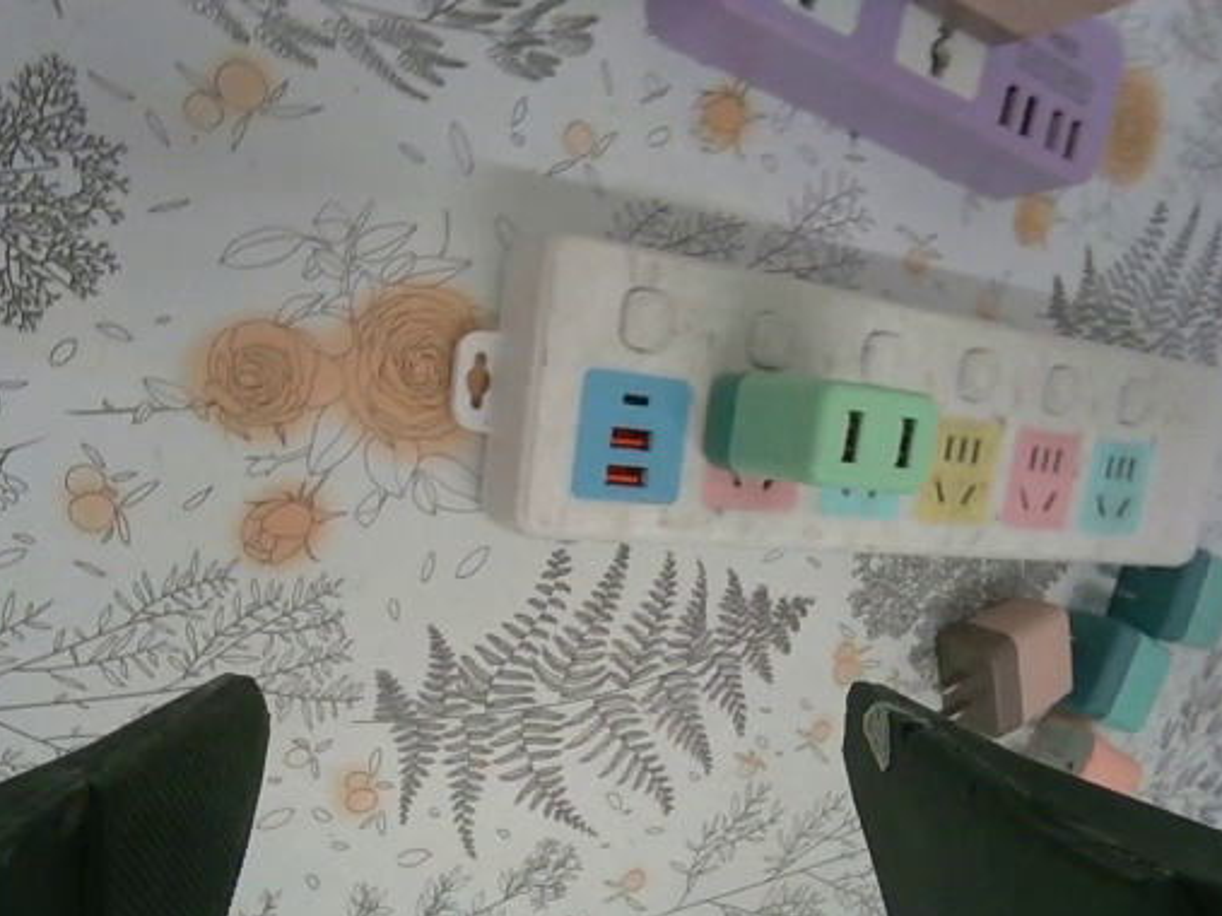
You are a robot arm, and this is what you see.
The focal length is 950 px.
(1) If a scanner read the photo column by column starting from the right, which would it reach first: the white power strip or the green plug?
Solution: the green plug
(2) Would you be wrong to say the green plug is in neither the centre nor the left of the picture?
Solution: no
